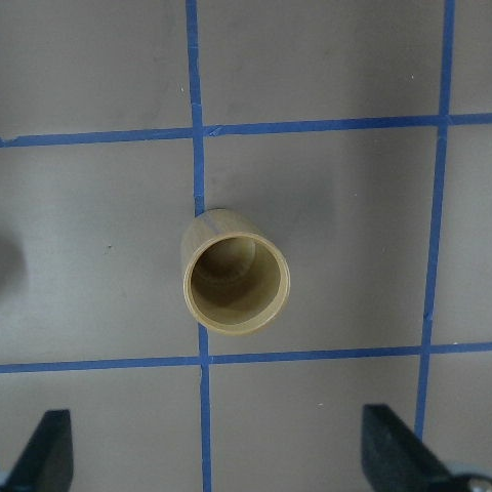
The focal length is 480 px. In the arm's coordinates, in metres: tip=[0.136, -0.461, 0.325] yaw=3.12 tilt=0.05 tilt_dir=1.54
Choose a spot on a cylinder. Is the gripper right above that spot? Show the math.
Cylinder: at (236, 276)
Spot straight below the gripper: (194, 278)
Offset right in the image ≈ 0.045 m
Offset up in the image ≈ -0.024 m
Image right, in the arm's axes = (cos(yaw), sin(yaw)) = (cos(3.12), sin(3.12)) = (-1.000, 0.022)
Image up, in the arm's axes = (-sin(yaw), cos(yaw)) = (-0.022, -1.000)
Move = offset right × image right + offset up × image up = 0.045 × (-1.000, 0.022) + (-0.024) × (-0.022, -1.000) = (-0.044, 0.025) m
Goal = tip + move = (0.136, -0.461) + (-0.044, 0.025) = (0.092, -0.436) m
Length of the move = √((-0.044)² + 0.025²) = 0.051 m
Lined up (within 0.02 m)? 0.051 ≥ 0.02, so no
